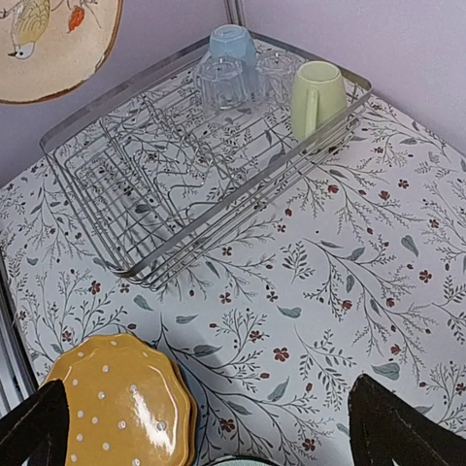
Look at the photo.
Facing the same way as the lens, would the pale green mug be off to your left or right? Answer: right
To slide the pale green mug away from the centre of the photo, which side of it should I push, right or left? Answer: left
